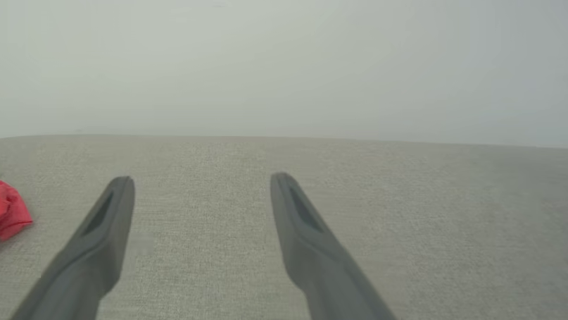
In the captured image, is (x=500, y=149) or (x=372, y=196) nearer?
(x=372, y=196)

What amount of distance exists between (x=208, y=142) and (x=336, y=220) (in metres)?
0.211

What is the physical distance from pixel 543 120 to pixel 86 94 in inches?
33.85

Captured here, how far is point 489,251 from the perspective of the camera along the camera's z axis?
310mm

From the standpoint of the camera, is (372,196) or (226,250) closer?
(226,250)

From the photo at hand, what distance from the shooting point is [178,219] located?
296 mm

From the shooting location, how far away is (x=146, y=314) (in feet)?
0.701

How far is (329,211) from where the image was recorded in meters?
0.331

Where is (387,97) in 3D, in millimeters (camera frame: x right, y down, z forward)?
(183, -113, 662)

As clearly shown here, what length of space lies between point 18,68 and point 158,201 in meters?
0.473

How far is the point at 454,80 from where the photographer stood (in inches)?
26.13

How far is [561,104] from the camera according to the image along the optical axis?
716 mm

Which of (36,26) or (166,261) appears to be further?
(36,26)

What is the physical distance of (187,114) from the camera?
0.627 meters

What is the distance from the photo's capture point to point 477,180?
41.9 centimetres

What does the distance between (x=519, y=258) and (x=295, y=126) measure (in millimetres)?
420

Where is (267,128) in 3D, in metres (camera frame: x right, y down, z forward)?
(-0.033, -0.060, 0.658)

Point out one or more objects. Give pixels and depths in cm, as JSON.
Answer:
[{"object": "white wall", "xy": [263, 22], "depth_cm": 57.4}]
